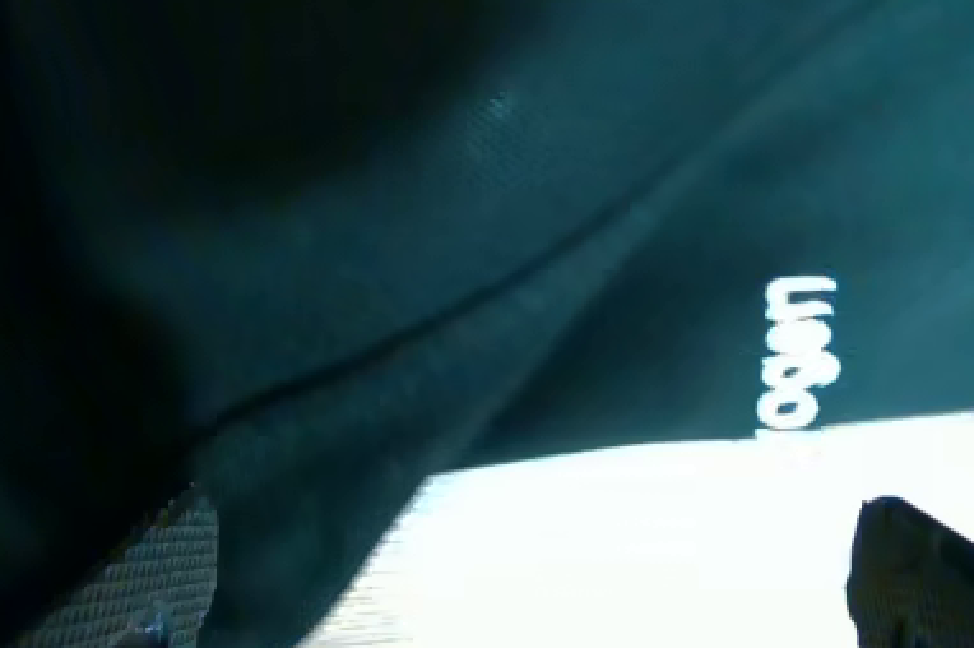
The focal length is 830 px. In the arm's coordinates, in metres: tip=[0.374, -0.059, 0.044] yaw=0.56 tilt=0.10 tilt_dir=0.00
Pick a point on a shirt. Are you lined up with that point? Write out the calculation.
Shirt: at (358, 105)
Spot straight below the gripper: (509, 297)
Gap right in the image ≈ -0.021 m
Gap up in the image ≈ 0.034 m
Image right, in the arm's axes = (cos(yaw), sin(yaw)) = (cos(0.56), sin(0.56)) = (0.847, 0.531)
Image up, in the arm's axes = (-sin(yaw), cos(yaw)) = (-0.531, 0.847)
Move = gap right · image right + gap up · image up = -0.021 · (0.847, 0.531) + 0.034 · (-0.531, 0.847) = (-0.036, 0.018) m
Goal = tip + move = (0.374, -0.059) + (-0.036, 0.018) = (0.338, -0.041) m
Length of the move = √((-0.036)² + 0.018²) = 0.040 m
Lined up (within 0.02 m)? 0.040 ≥ 0.02, so no
